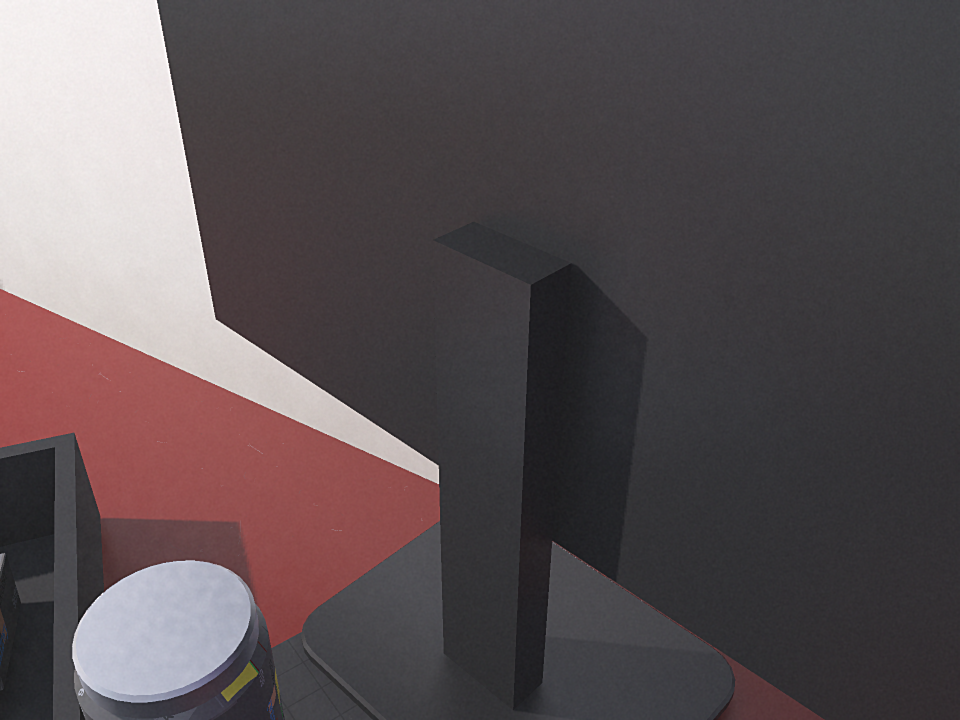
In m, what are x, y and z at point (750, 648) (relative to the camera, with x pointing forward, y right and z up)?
(0.391, 0.116, -0.123)

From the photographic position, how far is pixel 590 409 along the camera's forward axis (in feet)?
1.31

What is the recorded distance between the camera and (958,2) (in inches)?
9.31

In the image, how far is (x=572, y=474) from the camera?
0.43 metres

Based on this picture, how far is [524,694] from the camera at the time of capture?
1.671 ft

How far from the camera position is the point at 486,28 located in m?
0.35

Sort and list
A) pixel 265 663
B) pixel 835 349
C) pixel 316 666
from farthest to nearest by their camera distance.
pixel 316 666 > pixel 265 663 > pixel 835 349

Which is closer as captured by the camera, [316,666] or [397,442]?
[316,666]

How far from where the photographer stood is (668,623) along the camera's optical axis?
557 mm

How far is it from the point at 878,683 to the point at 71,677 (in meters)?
0.37

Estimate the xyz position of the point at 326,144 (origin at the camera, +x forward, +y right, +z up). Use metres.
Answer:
(0.458, -0.077, 0.108)

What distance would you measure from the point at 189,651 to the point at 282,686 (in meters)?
0.15

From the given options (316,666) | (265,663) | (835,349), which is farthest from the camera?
(316,666)

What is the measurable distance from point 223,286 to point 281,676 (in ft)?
0.82

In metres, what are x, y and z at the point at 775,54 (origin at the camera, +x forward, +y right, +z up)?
(0.276, 0.089, 0.092)

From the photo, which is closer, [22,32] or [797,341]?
[797,341]

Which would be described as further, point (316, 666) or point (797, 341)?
point (316, 666)

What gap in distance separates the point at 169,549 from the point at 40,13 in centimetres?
64.8

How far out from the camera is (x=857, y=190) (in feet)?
0.91

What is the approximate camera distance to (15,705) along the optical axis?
1.692 ft

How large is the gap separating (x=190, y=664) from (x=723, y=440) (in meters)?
0.24

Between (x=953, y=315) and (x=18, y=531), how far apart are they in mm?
582

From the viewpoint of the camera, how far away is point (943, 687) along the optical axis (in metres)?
0.33
